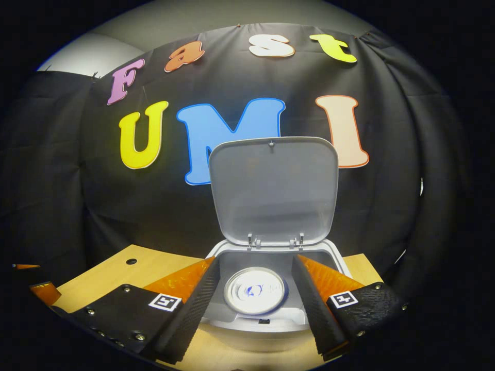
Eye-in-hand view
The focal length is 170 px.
The lid at (274, 173) is approximately 19.8 centimetres in width.
The lid at (274, 173) lies at roughly 23.8 centimetres from the camera.
